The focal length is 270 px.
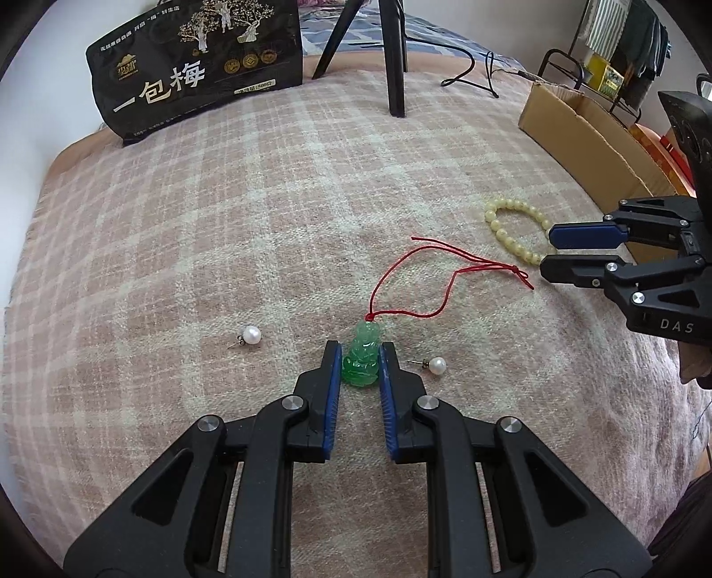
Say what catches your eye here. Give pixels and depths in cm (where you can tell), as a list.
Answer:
- green carved pendant [362,355]: 11.5 cm
- red cord [482,267]
- black printed bag [200,66]
- tripod [394,58]: 19.3 cm

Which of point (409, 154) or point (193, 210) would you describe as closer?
point (193, 210)

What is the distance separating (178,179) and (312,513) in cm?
22.9

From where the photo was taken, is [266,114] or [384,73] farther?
[384,73]

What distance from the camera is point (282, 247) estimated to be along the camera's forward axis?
14.4 centimetres

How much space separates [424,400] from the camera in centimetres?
7.8

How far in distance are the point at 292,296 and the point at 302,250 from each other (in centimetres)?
2.7

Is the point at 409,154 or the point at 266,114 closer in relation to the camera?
the point at 409,154

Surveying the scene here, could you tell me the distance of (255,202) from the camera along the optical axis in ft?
0.519

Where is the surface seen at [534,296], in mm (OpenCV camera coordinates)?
(104, 9, 137)

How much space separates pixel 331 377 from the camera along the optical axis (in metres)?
0.092

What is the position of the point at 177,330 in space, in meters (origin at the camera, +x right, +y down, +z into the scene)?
(-0.092, 0.026, 0.118)

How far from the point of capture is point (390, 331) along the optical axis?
127 mm

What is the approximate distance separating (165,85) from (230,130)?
0.109 metres

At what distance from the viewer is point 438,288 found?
13.8cm

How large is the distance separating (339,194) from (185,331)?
0.119 m

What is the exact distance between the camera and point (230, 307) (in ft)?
0.415

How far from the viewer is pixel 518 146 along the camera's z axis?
213mm
